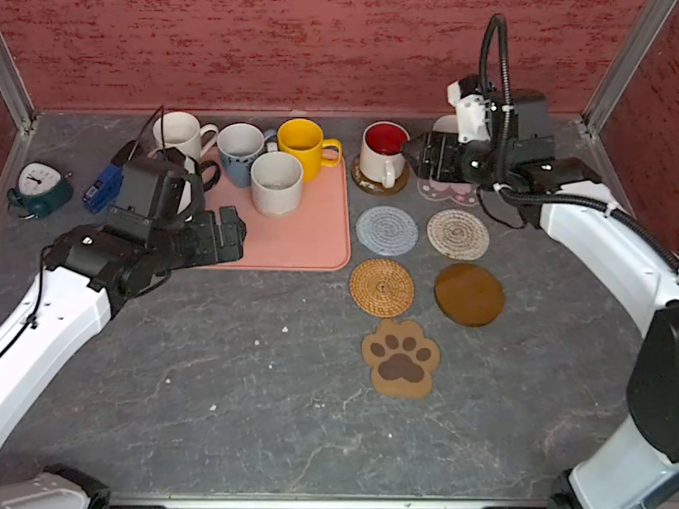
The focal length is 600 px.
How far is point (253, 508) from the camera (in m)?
0.80
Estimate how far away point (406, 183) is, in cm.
112.7
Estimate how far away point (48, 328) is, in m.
0.49
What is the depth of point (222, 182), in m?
1.11
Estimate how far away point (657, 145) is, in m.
1.07
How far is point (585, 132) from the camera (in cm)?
125.6
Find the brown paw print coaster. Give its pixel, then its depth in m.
(402, 360), 0.912 m
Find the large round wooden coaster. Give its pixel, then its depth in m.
(469, 294), 0.978 m
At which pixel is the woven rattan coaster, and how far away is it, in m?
(381, 288), 0.984 m
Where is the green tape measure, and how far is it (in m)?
(41, 189), 1.063 m
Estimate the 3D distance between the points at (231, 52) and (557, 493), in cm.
86.4
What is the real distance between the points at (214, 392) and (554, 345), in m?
0.53
